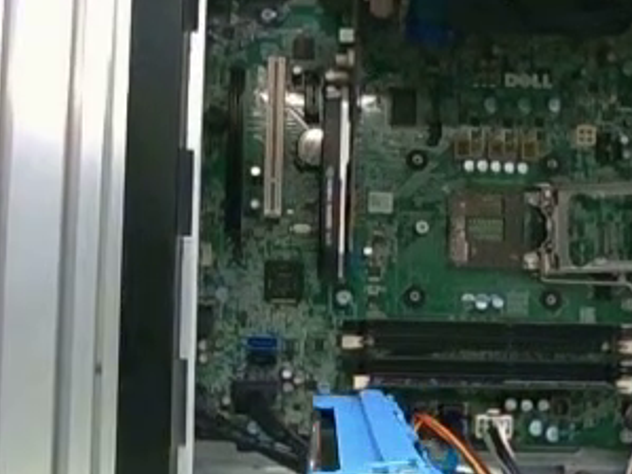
1. Find the distance between pixel x=563, y=183 and the camera. Tell me briefly.
46.1 cm.
2. Find the distance between pixel x=51, y=189 and the camera. Tell me briefly.
48.0 cm.
3. Find the distance between pixel x=383, y=299 and the camera. Tell me briefly.
45.5 cm.
4. Find the distance between pixel x=248, y=329 and the camera. Tell me briefly.
45.2 cm.
5. Find the distance between pixel x=159, y=191 and the camera. Tell me briefly.
30.2 cm.
6. Find the distance between pixel x=561, y=157 and the camera. Tell me briefly.
46.3 cm.
7. Can you estimate how far pixel x=561, y=157 is from pixel x=248, y=329? Answer in a sentence.
It's about 19.5 cm.
